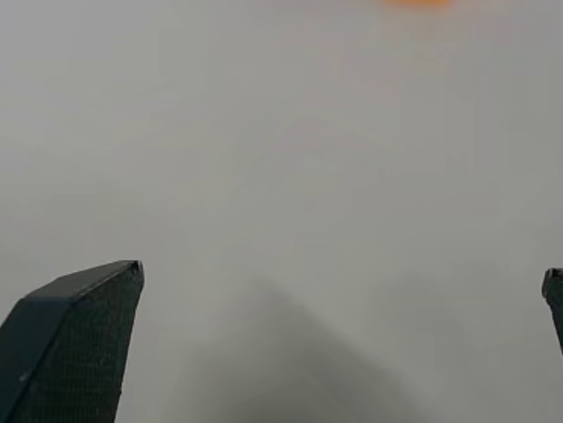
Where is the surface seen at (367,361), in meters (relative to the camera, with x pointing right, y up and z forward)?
(0.016, -0.029, 0.113)

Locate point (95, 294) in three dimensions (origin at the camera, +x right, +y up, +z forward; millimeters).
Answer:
(-24, -11, 79)

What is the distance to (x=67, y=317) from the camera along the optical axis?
71 millimetres

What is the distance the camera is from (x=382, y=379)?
11.0 centimetres

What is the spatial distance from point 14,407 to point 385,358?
0.232 feet

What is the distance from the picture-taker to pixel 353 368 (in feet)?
0.367

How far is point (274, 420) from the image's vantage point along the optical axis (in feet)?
0.336

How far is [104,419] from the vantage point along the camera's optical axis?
8.2 centimetres

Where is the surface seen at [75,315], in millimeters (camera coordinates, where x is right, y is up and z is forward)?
(-25, -13, 73)

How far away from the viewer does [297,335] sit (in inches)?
4.62

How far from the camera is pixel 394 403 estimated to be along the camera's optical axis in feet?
0.345

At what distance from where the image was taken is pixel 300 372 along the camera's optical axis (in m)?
0.111

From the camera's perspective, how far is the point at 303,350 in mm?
115
